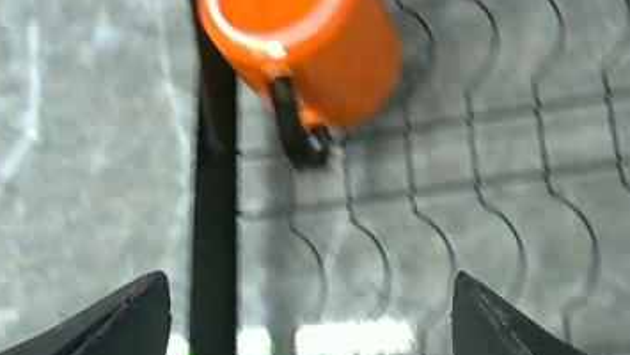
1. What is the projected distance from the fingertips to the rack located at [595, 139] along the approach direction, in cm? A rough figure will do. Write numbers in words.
nineteen centimetres
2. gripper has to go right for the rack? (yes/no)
yes
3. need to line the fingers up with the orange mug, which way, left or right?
left
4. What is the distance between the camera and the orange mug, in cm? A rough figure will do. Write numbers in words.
thirty-three centimetres
